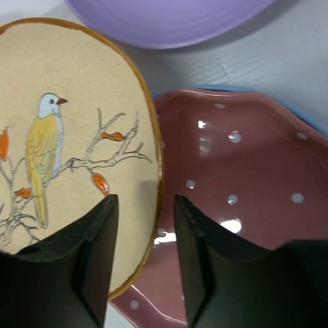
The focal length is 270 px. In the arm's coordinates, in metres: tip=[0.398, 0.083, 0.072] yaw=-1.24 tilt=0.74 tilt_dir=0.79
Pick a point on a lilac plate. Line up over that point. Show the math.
Lilac plate: pixel (168, 17)
Going straight down, the gripper lands at: (152, 195)
Gap right in the picture: about -0.006 m (measured in the arm's xy plane; from this camera angle, the point appears right of the landing spot)
Gap up in the picture: about 0.110 m
Picture right, in the arm's axes = (cos(yaw), sin(yaw)) = (cos(-1.24), sin(-1.24)) = (0.325, -0.946)
Picture up, in the arm's axes = (-sin(yaw), cos(yaw)) = (0.946, 0.325)
Move = gap right * picture right + gap up * picture up = -0.006 * (0.325, -0.946) + 0.110 * (0.946, 0.325) = (0.102, 0.041) m
New position = tip + move = (0.398, 0.083) + (0.102, 0.041) = (0.500, 0.124) m
Length of the move = sqrt(0.102^2 + 0.041^2) = 0.110 m
Lined up before moving (within 0.02 m)? 0.110 >= 0.02, so no
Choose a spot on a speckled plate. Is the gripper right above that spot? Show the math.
Speckled plate: pixel (257, 191)
Going straight down, the gripper lands at: (152, 195)
Gap right in the picture: about 0.057 m
Gap up in the picture: about -0.003 m
Picture right, in the arm's axes = (cos(yaw), sin(yaw)) = (cos(-1.24), sin(-1.24)) = (0.325, -0.946)
Picture up, in the arm's axes = (-sin(yaw), cos(yaw)) = (0.946, 0.325)
Move = gap right * picture right + gap up * picture up = 0.057 * (0.325, -0.946) + (-0.003) * (0.946, 0.325) = (0.016, -0.055) m
New position = tip + move = (0.398, 0.083) + (0.016, -0.055) = (0.414, 0.028) m
Length of the move = sqrt(0.016^2 + (-0.055)^2) = 0.057 m
Lined up (within 0.02 m)? 0.057 >= 0.02, so no
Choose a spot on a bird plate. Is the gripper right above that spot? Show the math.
Bird plate: pixel (52, 136)
Going straight down, the gripper lands at: (152, 195)
Gap right in the picture: about -0.082 m
Gap up in the picture: about 0.030 m
Picture right, in the arm's axes = (cos(yaw), sin(yaw)) = (cos(-1.24), sin(-1.24)) = (0.325, -0.946)
Picture up, in the arm's axes = (-sin(yaw), cos(yaw)) = (0.946, 0.325)
Move = gap right * picture right + gap up * picture up = -0.082 * (0.325, -0.946) + 0.030 * (0.946, 0.325) = (0.002, 0.087) m
New position = tip + move = (0.398, 0.083) + (0.002, 0.087) = (0.400, 0.170) m
Length of the move = sqrt(0.002^2 + 0.087^2) = 0.087 m
Lined up (within 0.02 m)? 0.087 >= 0.02, so no
